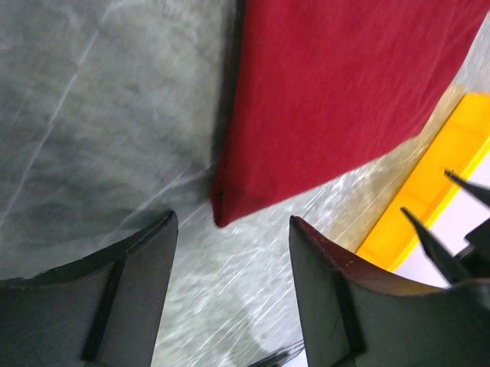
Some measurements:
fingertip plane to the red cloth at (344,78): 2.8 inches
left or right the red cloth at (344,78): right
